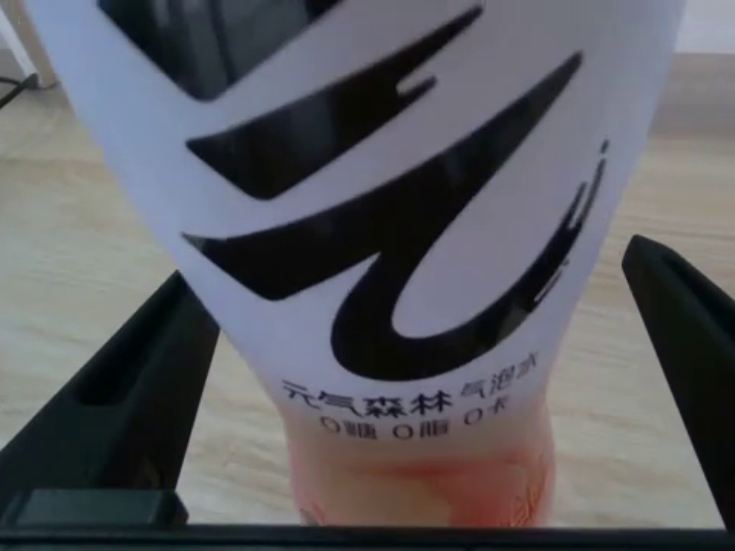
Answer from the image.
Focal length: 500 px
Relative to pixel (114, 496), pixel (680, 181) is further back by 18.8 centimeters.
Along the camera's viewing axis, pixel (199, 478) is 17.1 centimeters out.
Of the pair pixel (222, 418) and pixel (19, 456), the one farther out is pixel (222, 418).
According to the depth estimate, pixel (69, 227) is 29.4 centimeters from the camera.
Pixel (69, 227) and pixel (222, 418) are 17.7 centimeters apart.
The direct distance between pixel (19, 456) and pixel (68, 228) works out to 25.9 centimeters.
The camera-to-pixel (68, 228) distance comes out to 29.3 centimeters.
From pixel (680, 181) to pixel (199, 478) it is 26.2 centimeters.
